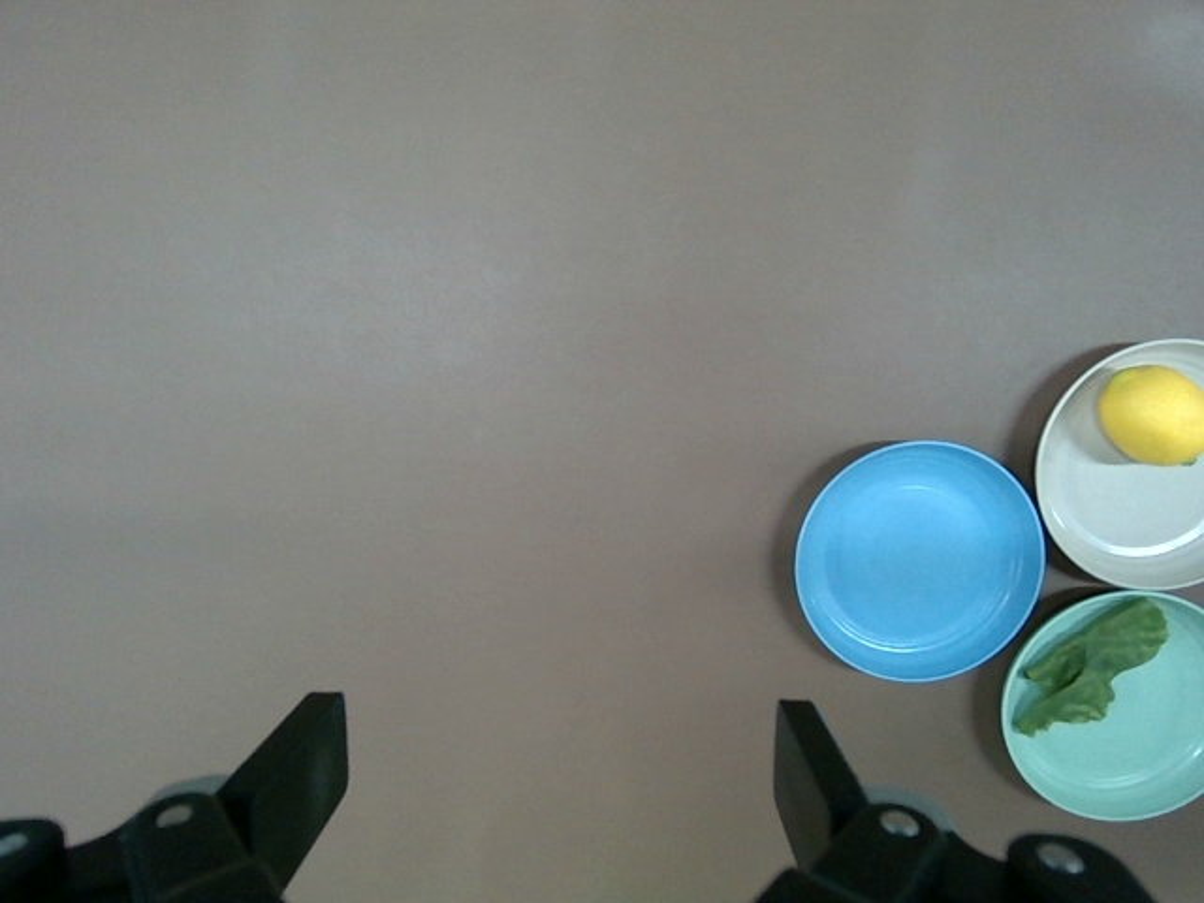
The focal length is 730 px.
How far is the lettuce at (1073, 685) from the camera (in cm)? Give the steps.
True size ≈ 14.7 cm
Edges: (1014, 725), (1167, 623)
Size in pixels = √((1167 − 1014)² + (725 − 623)²) = 184 px
Depth = focal length × true size / size in pixels = 730 × 14.7 / 184 = 58.3 cm
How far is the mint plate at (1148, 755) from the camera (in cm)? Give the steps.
True size ≈ 19.4 cm
Edges: (1102, 595), (1102, 821)
Size in pixels = 821 − 595 = 226 px
Depth = focal length × true size / size in pixels = 730 × 19.4 / 226 = 62.7 cm
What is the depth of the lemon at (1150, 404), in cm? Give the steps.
True size ≈ 7.2 cm
Edges: (1150, 365), (1150, 463)
Size in pixels = 463 − 365 = 98 px
Depth = focal length × true size / size in pixels = 730 × 7.2 / 98 = 53.6 cm
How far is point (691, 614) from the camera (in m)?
0.62
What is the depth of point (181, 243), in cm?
59.1
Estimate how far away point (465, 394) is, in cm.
60.1
